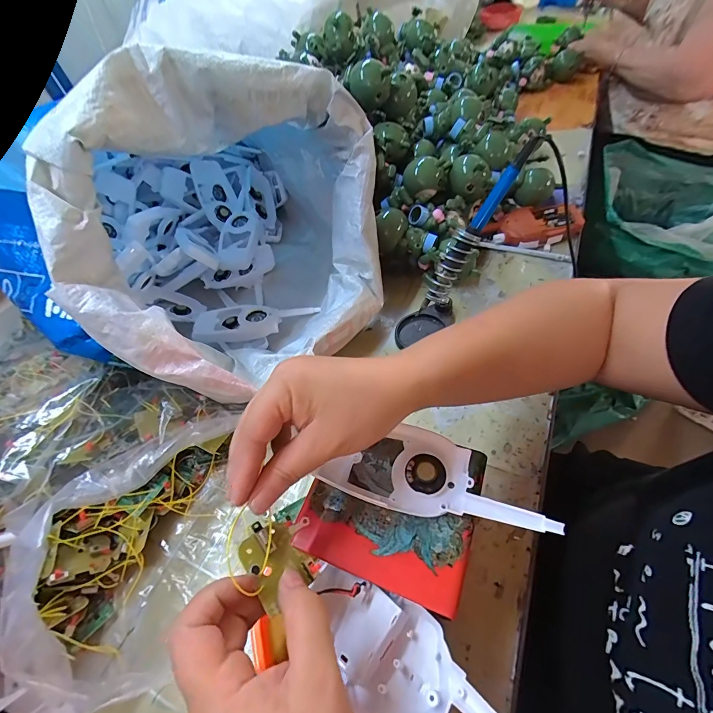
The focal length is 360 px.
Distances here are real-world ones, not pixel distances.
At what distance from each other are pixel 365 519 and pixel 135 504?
0.766 feet

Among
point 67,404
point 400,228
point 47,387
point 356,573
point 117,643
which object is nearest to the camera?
point 356,573

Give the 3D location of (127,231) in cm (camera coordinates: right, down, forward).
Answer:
(-31.8, -17.4, 50.1)

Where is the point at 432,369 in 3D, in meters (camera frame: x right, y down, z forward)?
(0.047, 0.008, 0.220)

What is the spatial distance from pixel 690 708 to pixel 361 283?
407mm

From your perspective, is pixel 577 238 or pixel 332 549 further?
pixel 577 238

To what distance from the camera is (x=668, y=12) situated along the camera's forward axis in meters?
0.750

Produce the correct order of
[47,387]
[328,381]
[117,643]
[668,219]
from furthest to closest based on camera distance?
[668,219] > [47,387] > [117,643] > [328,381]

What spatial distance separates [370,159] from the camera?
0.394 metres

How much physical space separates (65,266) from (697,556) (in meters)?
0.463

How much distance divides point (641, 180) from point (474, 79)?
0.454m

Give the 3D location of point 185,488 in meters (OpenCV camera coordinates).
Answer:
(-0.174, 0.134, 0.364)

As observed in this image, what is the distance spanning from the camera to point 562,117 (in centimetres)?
77.8

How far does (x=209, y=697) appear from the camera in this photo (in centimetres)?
15.2

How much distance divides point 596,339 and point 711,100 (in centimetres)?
88.4

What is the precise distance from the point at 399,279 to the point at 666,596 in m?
0.426

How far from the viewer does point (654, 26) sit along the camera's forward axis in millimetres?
777

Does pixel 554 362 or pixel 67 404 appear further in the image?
pixel 67 404

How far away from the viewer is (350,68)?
0.516 meters

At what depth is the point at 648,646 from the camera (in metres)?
0.207

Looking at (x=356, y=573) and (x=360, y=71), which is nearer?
(x=356, y=573)

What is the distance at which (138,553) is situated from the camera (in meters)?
0.319

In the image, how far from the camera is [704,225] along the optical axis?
2.052ft
